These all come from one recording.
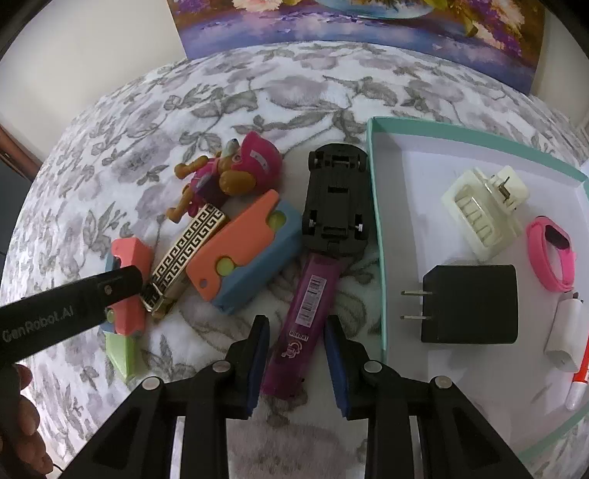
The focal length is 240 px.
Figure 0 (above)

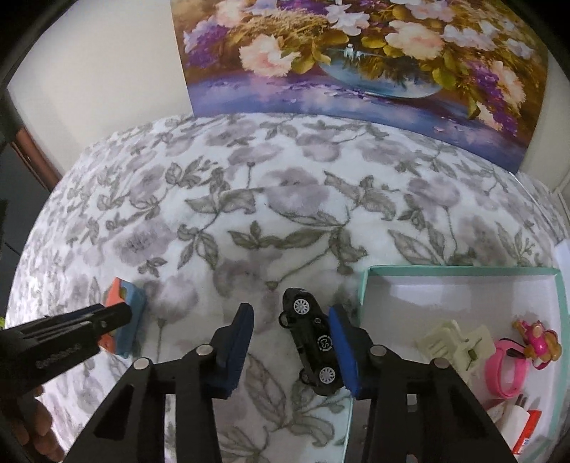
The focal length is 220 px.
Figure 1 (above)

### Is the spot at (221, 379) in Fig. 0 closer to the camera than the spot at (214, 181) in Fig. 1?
Yes.

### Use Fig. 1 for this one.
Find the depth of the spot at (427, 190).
Approximately 19.7 centimeters.

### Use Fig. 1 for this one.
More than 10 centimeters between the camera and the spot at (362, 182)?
Yes.

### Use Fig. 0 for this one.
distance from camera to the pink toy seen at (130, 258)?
Approximately 13.4 centimeters.

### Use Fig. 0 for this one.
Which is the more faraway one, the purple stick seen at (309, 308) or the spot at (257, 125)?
The spot at (257, 125).

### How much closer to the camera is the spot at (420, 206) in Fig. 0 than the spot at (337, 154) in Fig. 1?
9.2 centimeters.

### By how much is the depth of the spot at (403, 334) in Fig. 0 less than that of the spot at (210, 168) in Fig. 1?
12.8 centimeters.

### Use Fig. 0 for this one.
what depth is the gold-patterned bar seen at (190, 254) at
Approximately 13.4 centimeters.

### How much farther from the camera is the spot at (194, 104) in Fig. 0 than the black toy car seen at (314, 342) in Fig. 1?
10.5 centimeters.

